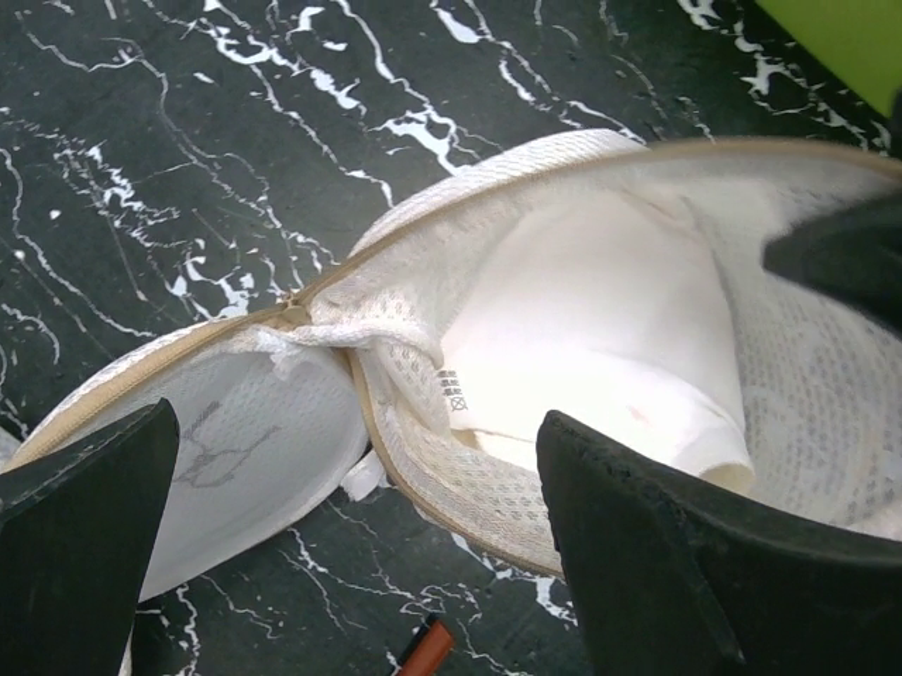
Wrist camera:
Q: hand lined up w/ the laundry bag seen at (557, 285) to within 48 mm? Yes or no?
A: no
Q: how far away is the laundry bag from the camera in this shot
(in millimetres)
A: The z-distance from the camera to the laundry bag is 204 mm.
